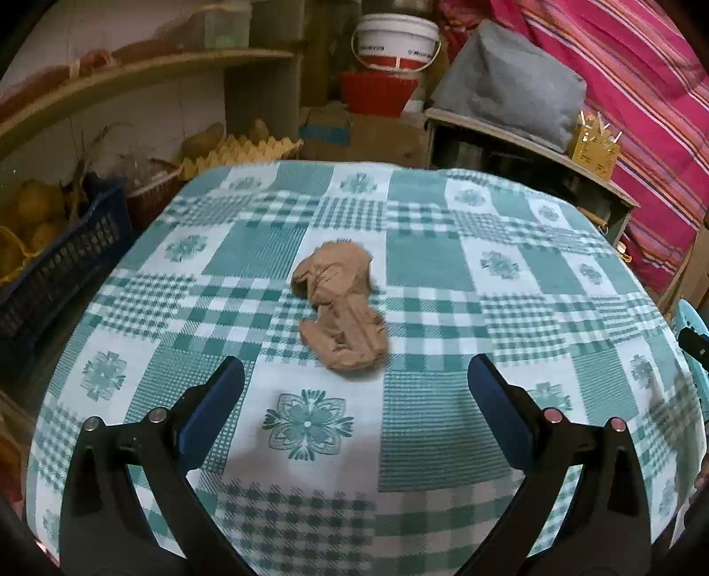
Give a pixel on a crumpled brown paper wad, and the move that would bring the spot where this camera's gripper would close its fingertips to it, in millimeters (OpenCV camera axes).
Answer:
[341,310], offset (-7, -19, 23)

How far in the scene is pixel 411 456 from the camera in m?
0.123

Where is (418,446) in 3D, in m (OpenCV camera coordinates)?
(0.035, 0.090, 0.127)

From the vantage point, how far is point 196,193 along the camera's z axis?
1.063 feet

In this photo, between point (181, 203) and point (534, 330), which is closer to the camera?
point (534, 330)

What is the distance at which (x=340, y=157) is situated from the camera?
695 mm

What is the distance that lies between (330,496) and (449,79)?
3.459 feet

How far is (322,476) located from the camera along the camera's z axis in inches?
4.44

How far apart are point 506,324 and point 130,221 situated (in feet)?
1.670

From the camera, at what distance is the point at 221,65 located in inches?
19.35

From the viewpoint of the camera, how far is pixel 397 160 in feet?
2.094

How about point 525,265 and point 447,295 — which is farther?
point 525,265

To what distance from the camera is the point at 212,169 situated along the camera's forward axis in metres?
0.376

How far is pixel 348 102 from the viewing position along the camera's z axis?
66.2 centimetres

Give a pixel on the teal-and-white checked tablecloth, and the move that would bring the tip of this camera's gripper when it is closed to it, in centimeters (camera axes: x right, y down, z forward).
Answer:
(426, 262), offset (6.6, -5.3, 11.3)

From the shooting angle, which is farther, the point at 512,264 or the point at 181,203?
the point at 181,203

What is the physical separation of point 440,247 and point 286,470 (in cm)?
23.2

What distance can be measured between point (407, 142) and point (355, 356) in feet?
2.027

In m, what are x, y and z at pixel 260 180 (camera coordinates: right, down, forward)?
(-0.129, -0.139, 0.344)
